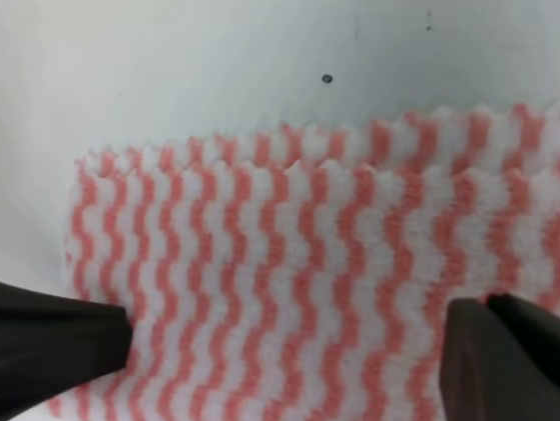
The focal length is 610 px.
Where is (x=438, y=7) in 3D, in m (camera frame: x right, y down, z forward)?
(0.051, -0.066, 0.202)

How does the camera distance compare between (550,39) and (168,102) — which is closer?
(550,39)

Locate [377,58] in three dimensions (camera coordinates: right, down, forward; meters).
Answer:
(0.033, -0.052, 0.210)

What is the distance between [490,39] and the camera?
193 mm

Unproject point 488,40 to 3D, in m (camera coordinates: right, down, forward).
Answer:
(0.064, -0.053, 0.193)

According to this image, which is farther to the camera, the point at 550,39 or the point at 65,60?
the point at 65,60

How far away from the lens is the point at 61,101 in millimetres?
281

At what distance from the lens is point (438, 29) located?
201 millimetres

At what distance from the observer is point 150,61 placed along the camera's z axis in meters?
0.258

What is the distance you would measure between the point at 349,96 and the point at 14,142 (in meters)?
0.174

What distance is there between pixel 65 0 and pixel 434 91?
0.186m

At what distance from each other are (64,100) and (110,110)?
30 mm

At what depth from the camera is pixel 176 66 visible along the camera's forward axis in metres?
0.251

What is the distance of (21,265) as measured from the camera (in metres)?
0.279

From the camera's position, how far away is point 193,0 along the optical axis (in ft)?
0.824

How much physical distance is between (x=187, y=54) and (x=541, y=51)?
0.436ft

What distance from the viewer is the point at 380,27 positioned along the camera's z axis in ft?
0.691

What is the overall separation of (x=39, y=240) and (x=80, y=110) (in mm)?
62

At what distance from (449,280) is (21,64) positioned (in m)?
0.230

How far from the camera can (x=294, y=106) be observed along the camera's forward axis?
8.75 inches

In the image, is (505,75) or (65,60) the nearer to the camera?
(505,75)
